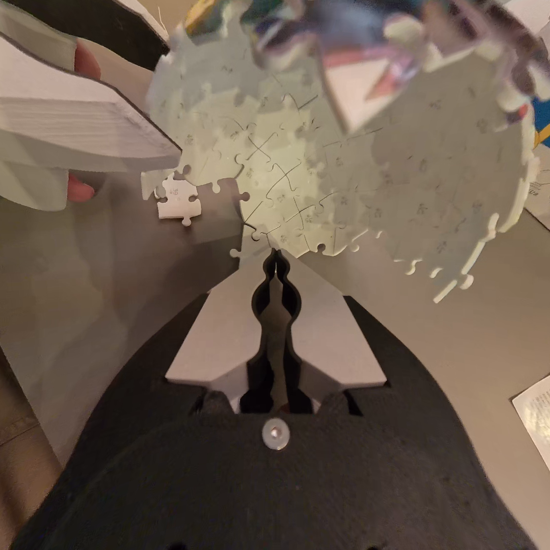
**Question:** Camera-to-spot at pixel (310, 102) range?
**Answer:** approx. 9.9 cm

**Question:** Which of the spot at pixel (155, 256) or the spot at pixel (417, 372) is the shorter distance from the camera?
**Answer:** the spot at pixel (417, 372)

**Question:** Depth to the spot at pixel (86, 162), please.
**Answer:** approx. 6.5 cm

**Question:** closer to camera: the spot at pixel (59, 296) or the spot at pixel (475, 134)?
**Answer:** the spot at pixel (475, 134)

